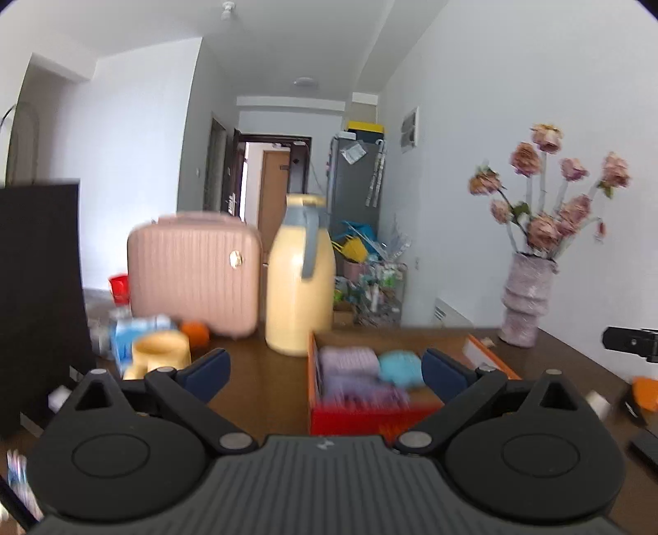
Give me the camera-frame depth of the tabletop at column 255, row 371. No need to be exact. The tabletop at column 255, row 371 sits 52 cm from the camera.
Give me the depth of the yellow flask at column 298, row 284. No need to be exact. The yellow flask at column 298, row 284 sits 57 cm from the camera.
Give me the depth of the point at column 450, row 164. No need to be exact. The point at column 450, row 164 sits 160 cm from the camera.
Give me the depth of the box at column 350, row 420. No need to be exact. The box at column 350, row 420 sits 34 cm from the camera.
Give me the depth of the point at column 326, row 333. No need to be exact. The point at column 326, row 333 sits 55 cm from the camera.
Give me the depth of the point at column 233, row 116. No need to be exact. The point at column 233, row 116 sits 402 cm from the camera.
